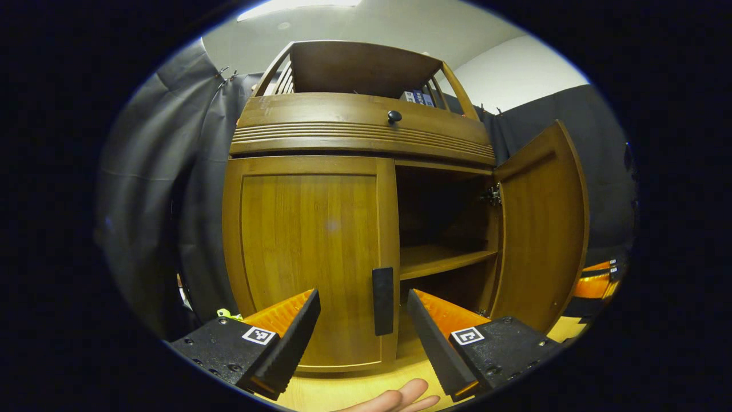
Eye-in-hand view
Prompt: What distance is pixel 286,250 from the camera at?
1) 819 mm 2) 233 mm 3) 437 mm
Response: 2

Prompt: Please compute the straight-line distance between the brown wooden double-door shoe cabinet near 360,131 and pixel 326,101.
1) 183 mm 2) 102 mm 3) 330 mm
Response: 2

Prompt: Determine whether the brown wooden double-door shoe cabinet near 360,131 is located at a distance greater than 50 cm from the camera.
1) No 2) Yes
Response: 1

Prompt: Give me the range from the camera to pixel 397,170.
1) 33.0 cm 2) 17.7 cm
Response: 1

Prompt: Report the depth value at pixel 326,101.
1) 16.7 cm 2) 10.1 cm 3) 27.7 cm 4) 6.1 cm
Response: 3

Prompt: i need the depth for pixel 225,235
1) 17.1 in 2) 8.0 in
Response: 2

